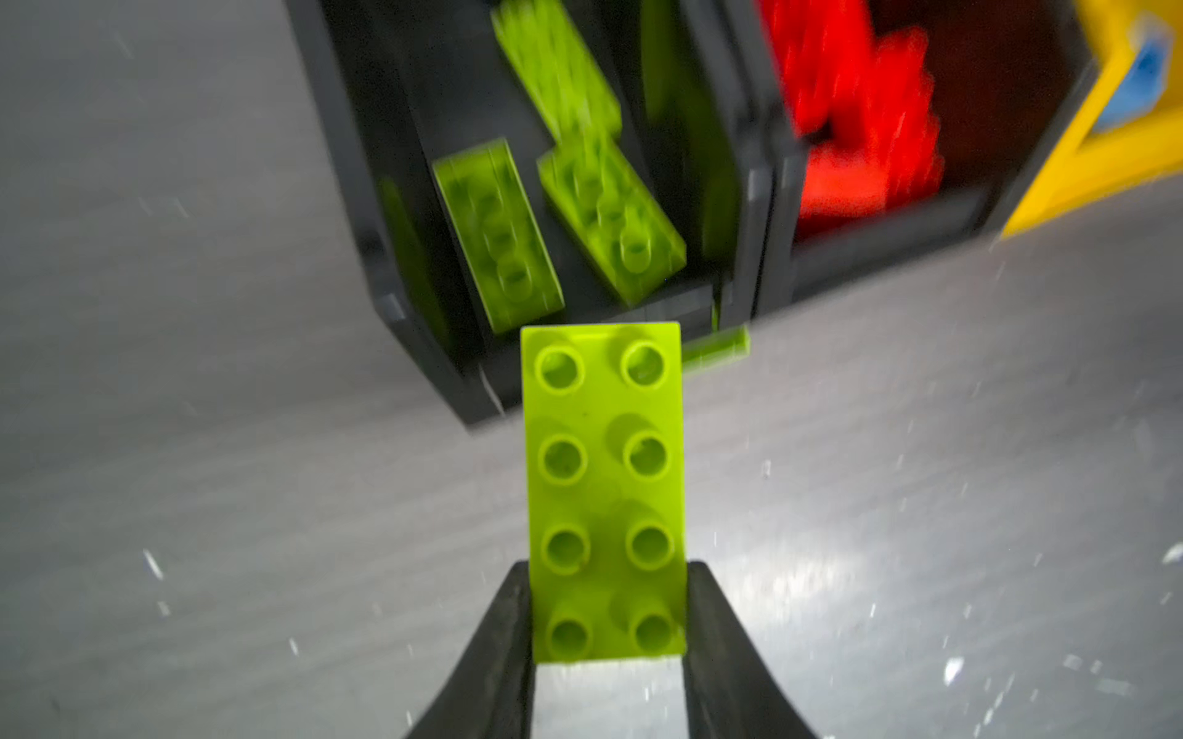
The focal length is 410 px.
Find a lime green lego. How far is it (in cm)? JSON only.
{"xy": [601, 375], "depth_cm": 8.3}
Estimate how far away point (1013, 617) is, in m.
0.209
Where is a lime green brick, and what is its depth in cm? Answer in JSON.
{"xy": [613, 217], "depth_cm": 18.1}
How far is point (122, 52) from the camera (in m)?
0.187
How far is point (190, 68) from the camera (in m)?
0.189
